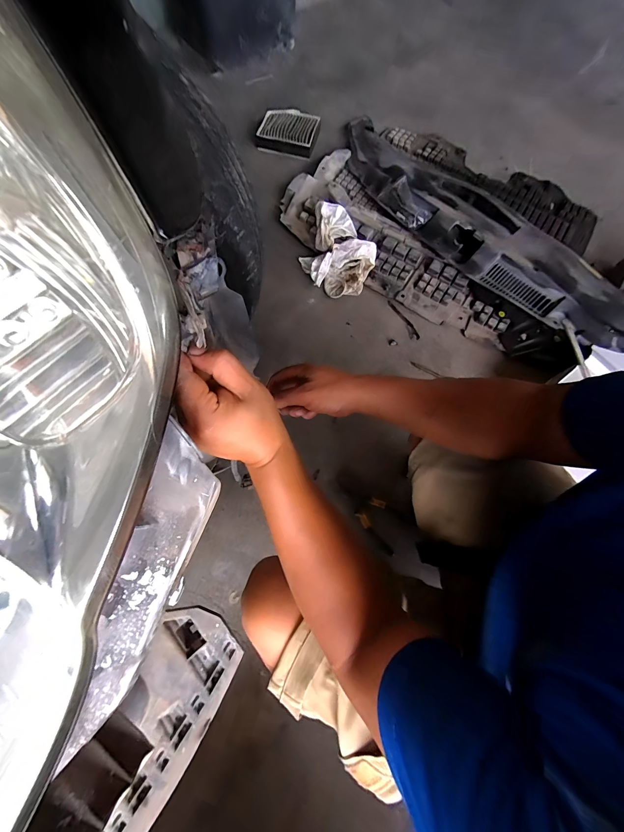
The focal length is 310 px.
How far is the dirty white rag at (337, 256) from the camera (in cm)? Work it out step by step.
Opposite edges: (349, 215), (325, 293)
Real size ≈ 24.3 cm
Size in the image = √((349 - 325)² + (293 - 215)²) = 82 px
Depth = focal length · real size / size in the image = 310 · 24.3 / 82 = 91.9 cm
